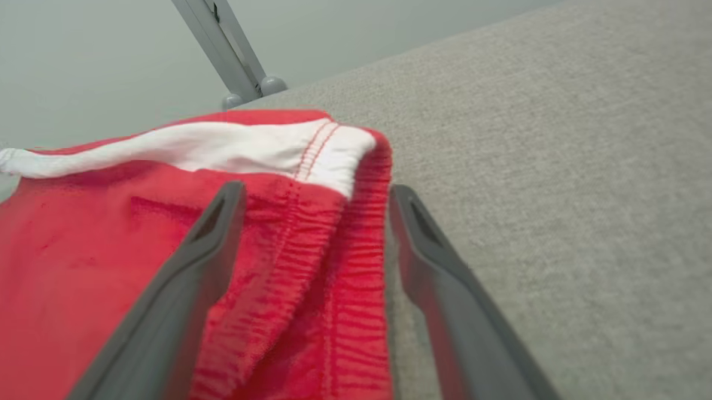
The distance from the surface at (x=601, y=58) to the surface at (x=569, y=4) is 8.6cm.
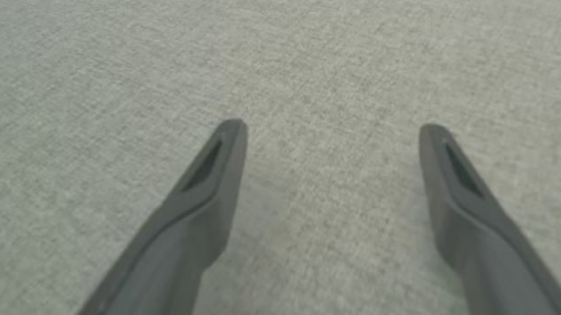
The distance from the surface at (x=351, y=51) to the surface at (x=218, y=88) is 4.8cm.
